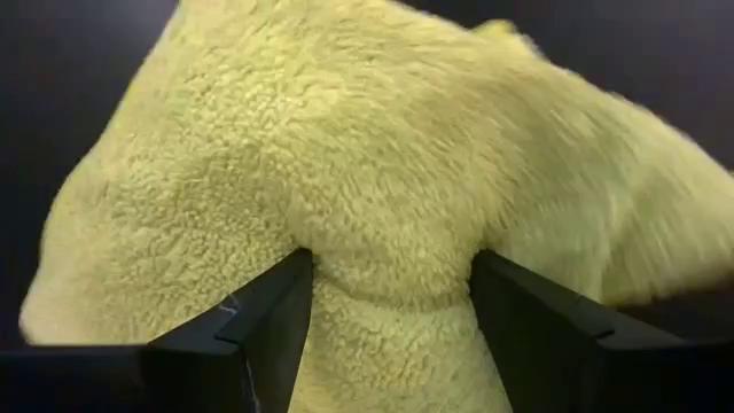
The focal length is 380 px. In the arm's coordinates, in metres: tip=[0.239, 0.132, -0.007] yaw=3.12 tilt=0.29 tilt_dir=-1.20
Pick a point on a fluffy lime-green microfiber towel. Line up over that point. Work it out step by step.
Fluffy lime-green microfiber towel: at (379, 172)
Going straight down, the gripper lands at: (401, 270)
Gap right in the picture ≈ -0.007 m
Gap up in the picture ≈ 0.028 m
Picture right, in the arm's axes = (cos(yaw), sin(yaw)) = (cos(3.12), sin(3.12)) = (-1.000, 0.022)
Picture up, in the arm's axes = (-sin(yaw), cos(yaw)) = (-0.022, -1.000)
Move = gap right * picture right + gap up * picture up = -0.007 * (-1.000, 0.022) + 0.028 * (-0.022, -1.000) = (0.006, -0.028) m
New position = tip + move = (0.239, 0.132) + (0.006, -0.028) = (0.245, 0.104) m
Length of the move = sqrt(0.006^2 + (-0.028)^2) = 0.029 m
Lined up to begin with (within 0.02 m)? 0.029 >= 0.02, so no
